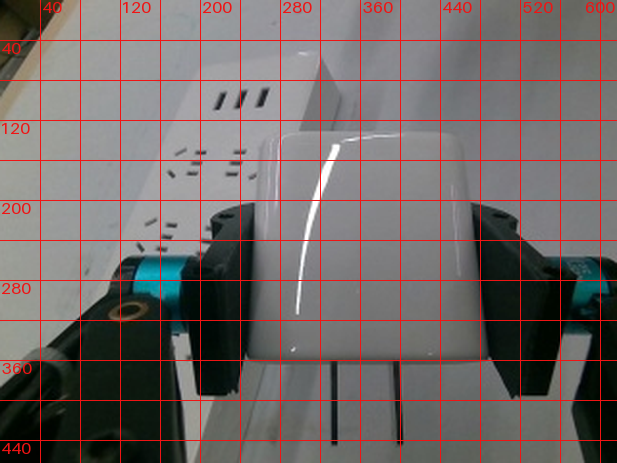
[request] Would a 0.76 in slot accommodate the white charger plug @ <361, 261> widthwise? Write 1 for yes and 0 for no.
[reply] 0
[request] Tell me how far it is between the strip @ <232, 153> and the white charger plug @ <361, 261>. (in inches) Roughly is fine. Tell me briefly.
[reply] The straight-line distance between the strip @ <232, 153> and the white charger plug @ <361, 261> is 6 in.
